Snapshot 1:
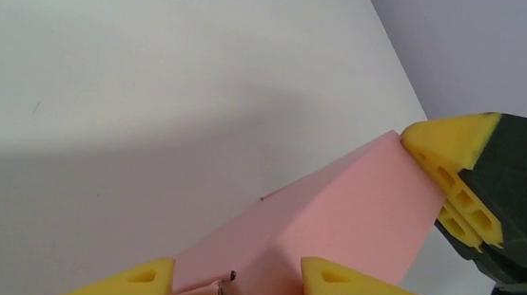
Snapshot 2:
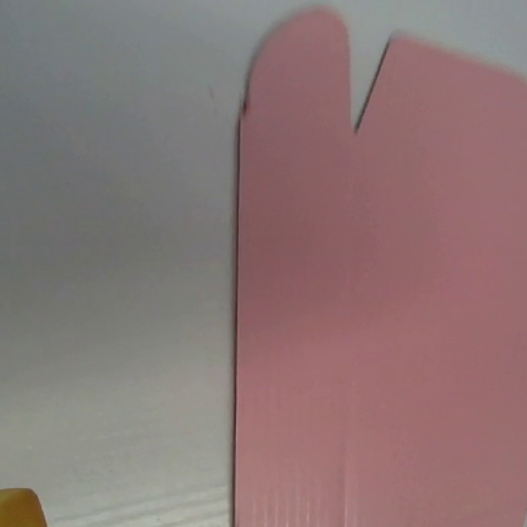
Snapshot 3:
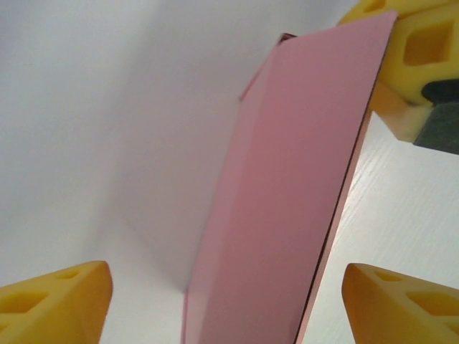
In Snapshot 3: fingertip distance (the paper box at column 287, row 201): 3.1 cm
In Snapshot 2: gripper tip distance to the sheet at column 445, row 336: 12.0 cm
